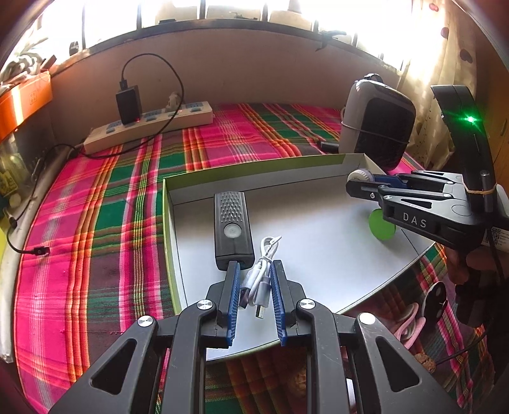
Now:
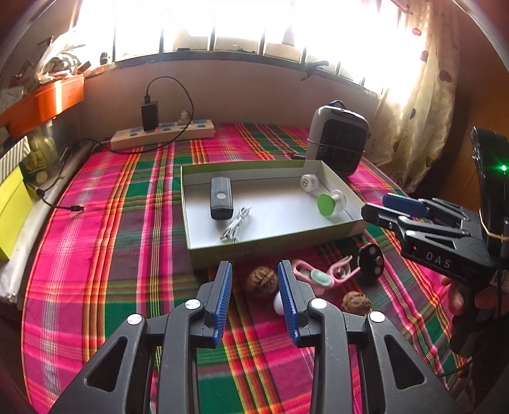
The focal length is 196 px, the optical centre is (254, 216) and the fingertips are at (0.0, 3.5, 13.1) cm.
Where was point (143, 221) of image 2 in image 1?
[119, 273]
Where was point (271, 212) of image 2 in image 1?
[310, 242]
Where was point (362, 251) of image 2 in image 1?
[428, 295]
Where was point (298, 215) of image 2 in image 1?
[345, 240]
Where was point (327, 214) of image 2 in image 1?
[383, 238]
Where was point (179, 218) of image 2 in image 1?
[164, 268]
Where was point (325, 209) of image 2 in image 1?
[380, 230]
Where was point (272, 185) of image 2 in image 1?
[303, 193]
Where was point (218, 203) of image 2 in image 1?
[228, 246]
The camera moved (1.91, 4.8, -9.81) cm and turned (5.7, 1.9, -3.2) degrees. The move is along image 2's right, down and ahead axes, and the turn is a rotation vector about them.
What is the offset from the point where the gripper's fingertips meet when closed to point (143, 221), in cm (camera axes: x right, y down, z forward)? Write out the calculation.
Match in image 1: (119, 273)
Lens distortion: too large to triangulate
Depth ≈ 22.2 cm
Right of the camera ≈ -14.1 cm
Down from the camera ≈ 0.6 cm
Offset = (right, down, depth) - fingertips = (-14.1, 0.6, 22.2) - (0.0, 3.5, 13.1) = (-14.1, -2.9, 9.1) cm
Would closing now pinch that exact spot? no
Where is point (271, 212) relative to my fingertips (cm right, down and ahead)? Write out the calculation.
Match in image 1: (310, 242)
Lens distortion: small
Without the rotation = (310, 242) rotated by (-5.7, -1.9, 3.2) degrees = (302, 265)
Parallax in y = 265 - 212 = 53 px
Pixels from centre = 265 - 216 = 49 px
Depth = (focal length * move down - pixels from centre * move ahead) / parallax = (196 * 4.8 - 49 * (-9.81)) / 53 = (940.8 - (-480.69)) / 53 = 1421.49 / 53 = 26.8 cm
Right of the camera = (x - centre x) * depth / focal length = (271 - 254) * 26.8 / 196 = 2.3 cm
Down from the camera = (y - centre y) * depth / focal length = (212 - 216) * 26.8 / 196 = -0.5 cm
Offset = (right, down, depth) - fingertips = (2.3, -0.5, 26.8) - (0.0, 3.5, 13.1) = (2.3, -4.0, 13.7) cm
Would closing now pinch that exact spot? no
